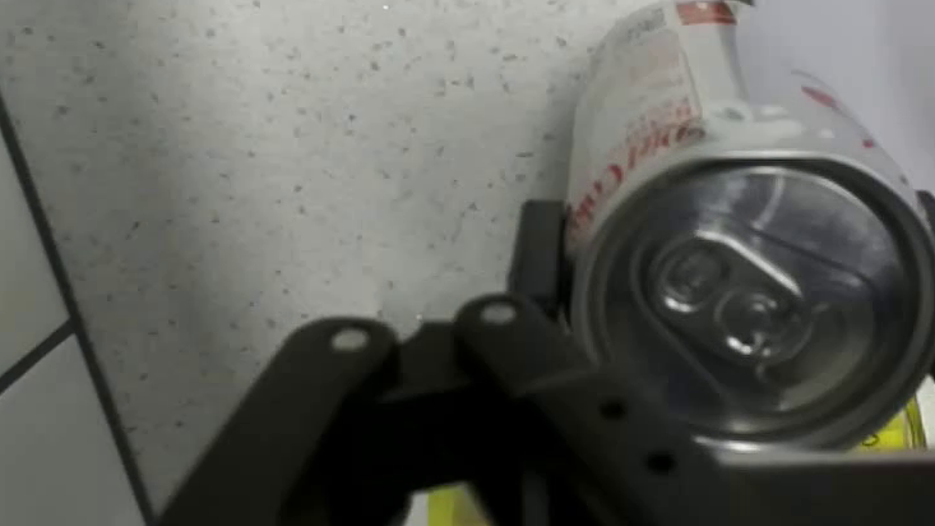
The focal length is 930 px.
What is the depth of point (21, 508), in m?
0.290
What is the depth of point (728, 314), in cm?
14.6
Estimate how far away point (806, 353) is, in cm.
14.6
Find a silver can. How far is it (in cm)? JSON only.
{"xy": [746, 236], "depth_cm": 14.4}
